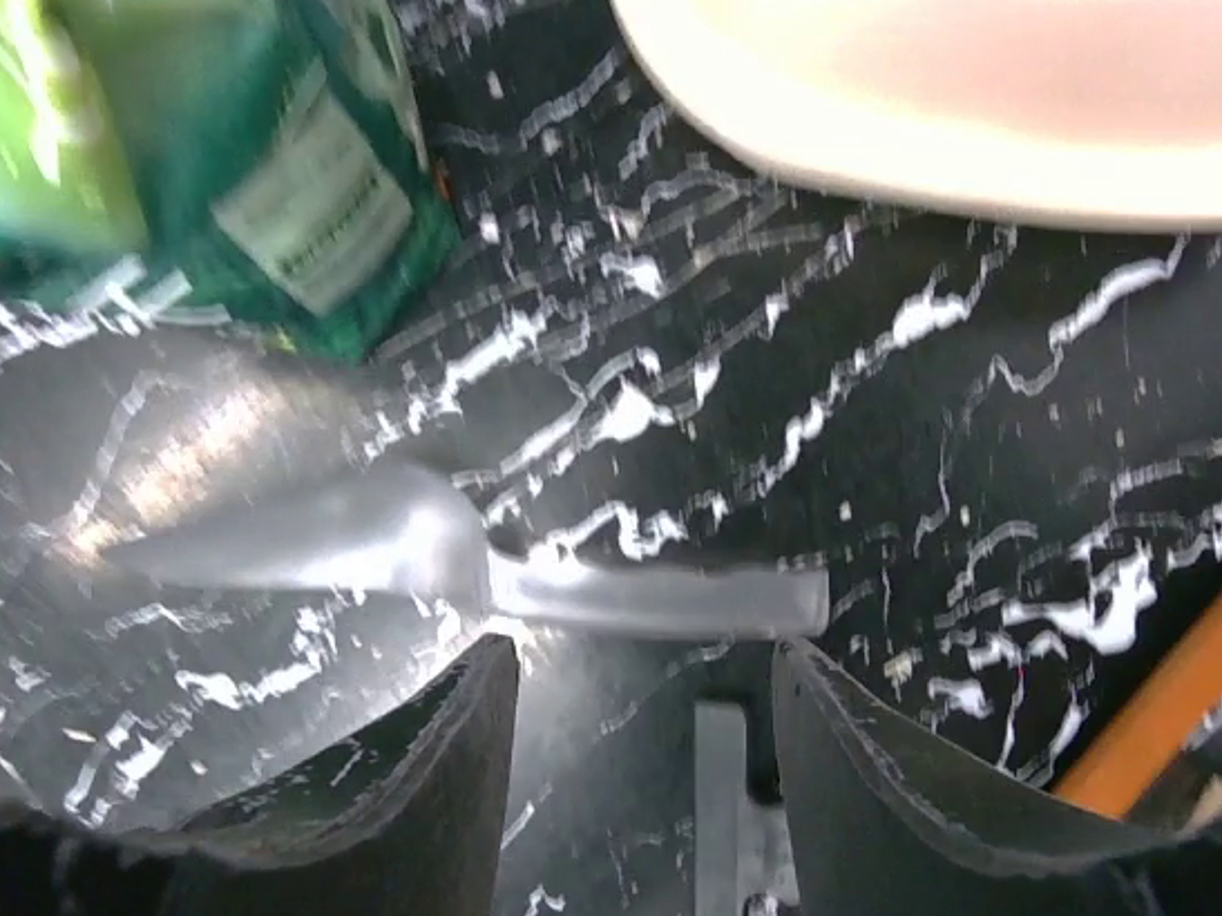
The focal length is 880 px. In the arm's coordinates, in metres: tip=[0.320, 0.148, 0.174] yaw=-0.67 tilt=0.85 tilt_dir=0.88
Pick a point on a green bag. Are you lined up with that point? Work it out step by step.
Green bag: pixel (191, 161)
Spot straight below the gripper: (644, 593)
Error right in the image ≈ -0.098 m
Error up in the image ≈ 0.101 m
Image right, in the arm's axes = (cos(yaw), sin(yaw)) = (cos(-0.67), sin(-0.67)) = (0.784, -0.621)
Image up, in the arm's axes = (-sin(yaw), cos(yaw)) = (0.621, 0.784)
Move = error right × image right + error up × image up = -0.098 × (0.784, -0.621) + 0.101 × (0.621, 0.784) = (-0.014, 0.140) m
Goal = tip + move = (0.320, 0.148) + (-0.014, 0.140) = (0.306, 0.288) m
Length of the move = √((-0.014)² + 0.140²) = 0.141 m
Lined up (within 0.02 m)? 0.141 ≥ 0.02, so no
